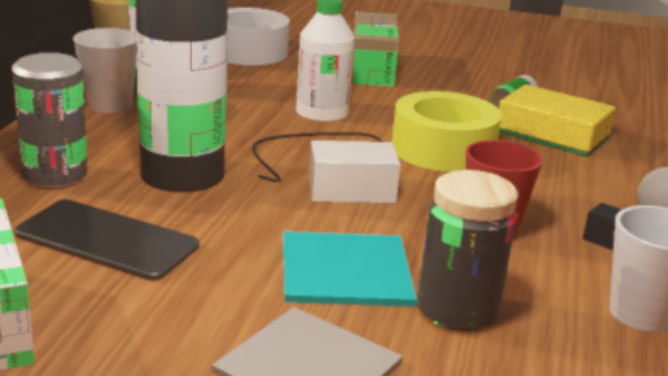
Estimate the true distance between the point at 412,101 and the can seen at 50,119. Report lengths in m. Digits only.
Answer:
0.406
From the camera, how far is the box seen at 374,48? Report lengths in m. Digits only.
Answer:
1.240
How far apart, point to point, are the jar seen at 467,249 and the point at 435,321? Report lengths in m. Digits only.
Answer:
0.072
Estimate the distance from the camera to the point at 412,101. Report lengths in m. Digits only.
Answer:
1.081
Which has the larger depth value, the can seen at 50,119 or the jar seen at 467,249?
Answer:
can
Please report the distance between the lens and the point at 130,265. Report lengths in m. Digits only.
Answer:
0.795
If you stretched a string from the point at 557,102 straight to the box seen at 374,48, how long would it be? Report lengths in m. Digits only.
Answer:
0.248
